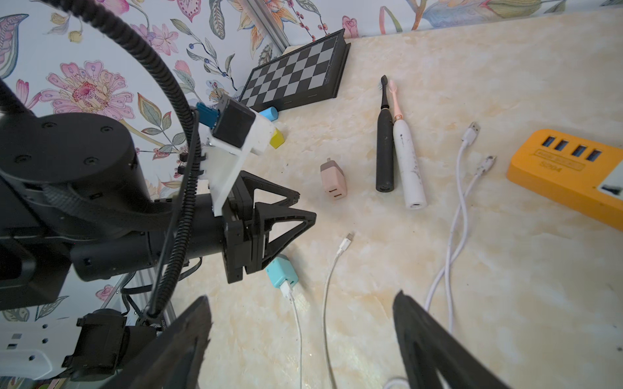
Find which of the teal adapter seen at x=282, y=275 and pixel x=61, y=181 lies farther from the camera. teal adapter seen at x=282, y=275
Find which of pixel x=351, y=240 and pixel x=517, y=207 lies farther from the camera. pixel x=351, y=240
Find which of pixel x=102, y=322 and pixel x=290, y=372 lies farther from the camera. pixel x=102, y=322
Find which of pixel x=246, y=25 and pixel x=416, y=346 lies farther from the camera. pixel x=246, y=25
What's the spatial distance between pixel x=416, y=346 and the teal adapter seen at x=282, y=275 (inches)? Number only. 9.9
